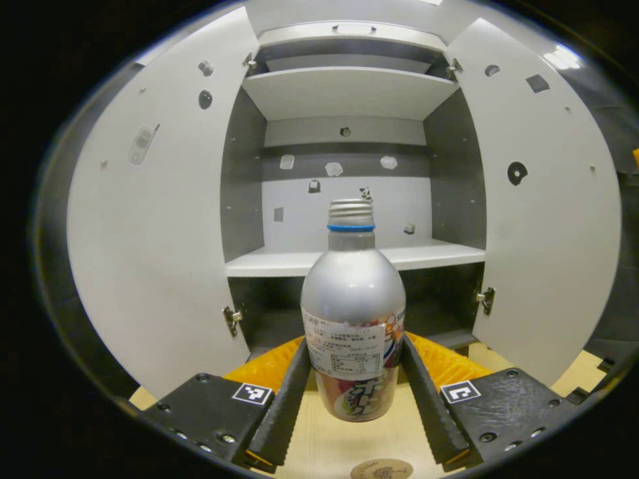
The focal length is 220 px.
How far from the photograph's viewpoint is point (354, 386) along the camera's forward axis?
3.71 inches

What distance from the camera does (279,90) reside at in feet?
1.242

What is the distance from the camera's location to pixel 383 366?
0.308 ft

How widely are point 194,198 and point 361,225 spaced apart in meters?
0.245

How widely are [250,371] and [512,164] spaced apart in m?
0.398

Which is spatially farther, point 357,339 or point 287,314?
point 287,314

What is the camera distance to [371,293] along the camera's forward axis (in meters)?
0.091

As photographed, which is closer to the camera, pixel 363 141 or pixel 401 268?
pixel 401 268

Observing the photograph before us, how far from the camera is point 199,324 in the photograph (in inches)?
8.87

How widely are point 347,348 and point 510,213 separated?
12.38 inches

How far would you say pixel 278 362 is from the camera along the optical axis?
0.342 ft

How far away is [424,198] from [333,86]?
1.411 ft

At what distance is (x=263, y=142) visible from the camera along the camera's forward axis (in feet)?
1.779

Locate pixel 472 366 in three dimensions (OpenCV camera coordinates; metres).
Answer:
(0.076, 0.077, 0.070)

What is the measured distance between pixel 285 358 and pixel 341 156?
56.6 cm

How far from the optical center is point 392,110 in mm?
482

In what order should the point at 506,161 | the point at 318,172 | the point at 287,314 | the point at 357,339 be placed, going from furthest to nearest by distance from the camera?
the point at 318,172 → the point at 287,314 → the point at 506,161 → the point at 357,339

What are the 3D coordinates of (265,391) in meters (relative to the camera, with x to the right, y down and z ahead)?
(-0.029, 0.076, 0.070)

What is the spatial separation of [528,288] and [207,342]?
1.470 ft

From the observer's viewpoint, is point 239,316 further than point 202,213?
Yes

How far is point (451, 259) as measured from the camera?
0.955 feet

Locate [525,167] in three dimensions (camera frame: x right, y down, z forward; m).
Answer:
(0.274, -0.119, 0.171)

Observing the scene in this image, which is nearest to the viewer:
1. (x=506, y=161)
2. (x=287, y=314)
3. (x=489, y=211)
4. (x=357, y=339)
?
(x=357, y=339)
